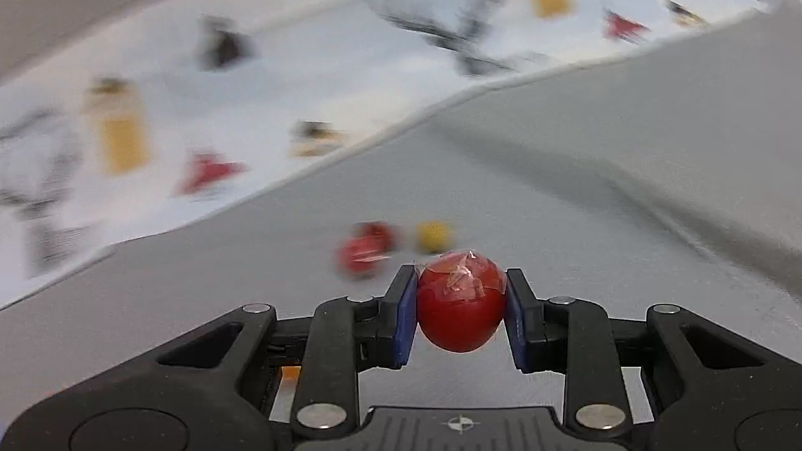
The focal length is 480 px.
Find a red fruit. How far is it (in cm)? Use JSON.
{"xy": [461, 290], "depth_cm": 12.2}
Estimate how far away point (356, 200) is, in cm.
42.9
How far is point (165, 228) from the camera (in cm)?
43.2
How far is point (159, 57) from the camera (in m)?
0.490
